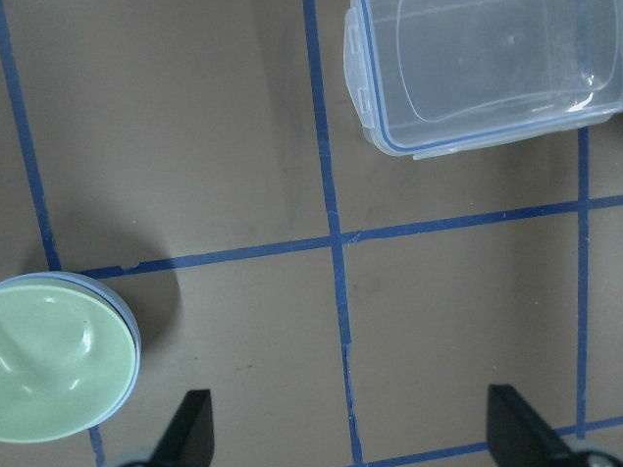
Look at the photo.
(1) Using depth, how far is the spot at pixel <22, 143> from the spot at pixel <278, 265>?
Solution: 0.236 m.
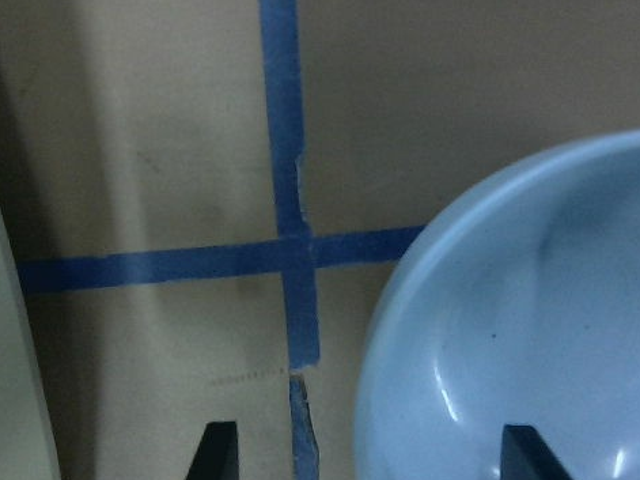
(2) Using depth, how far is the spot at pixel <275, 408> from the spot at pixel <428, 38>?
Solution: 0.124 m.
